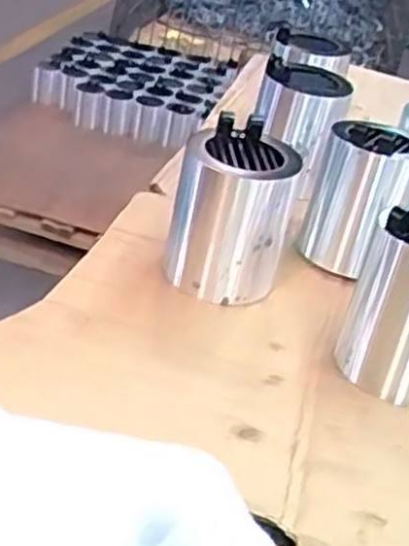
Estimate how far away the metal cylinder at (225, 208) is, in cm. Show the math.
Opposite edges: (254, 115), (208, 301)
Real size ~ 14.9 cm
Size in the image = sqrt((254 - 208)**2 + (301 - 115)**2) = 192 px
Focal length ~ 750 px
Depth = focal length * real size / size in the image = 750 * 14.9 / 192 = 58.2 cm
